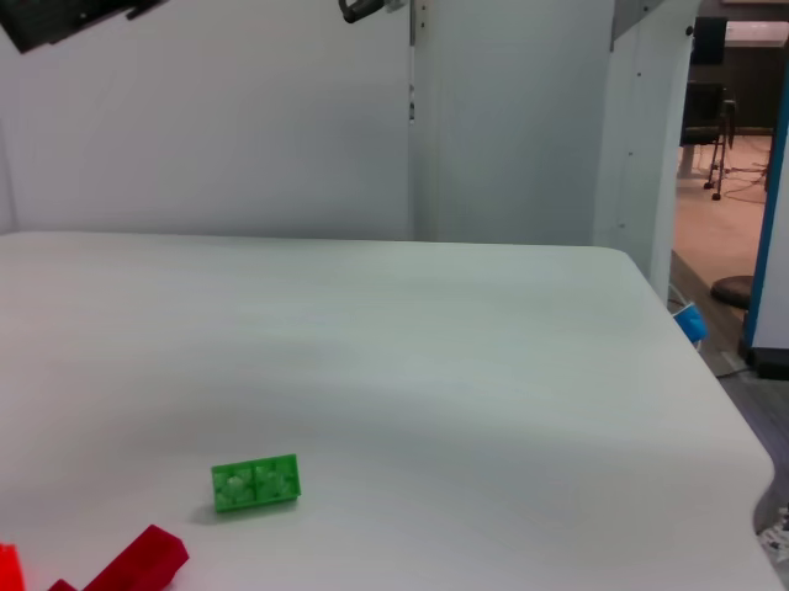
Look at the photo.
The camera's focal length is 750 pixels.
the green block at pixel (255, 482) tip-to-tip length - 3 cm
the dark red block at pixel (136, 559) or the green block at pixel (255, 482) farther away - the green block
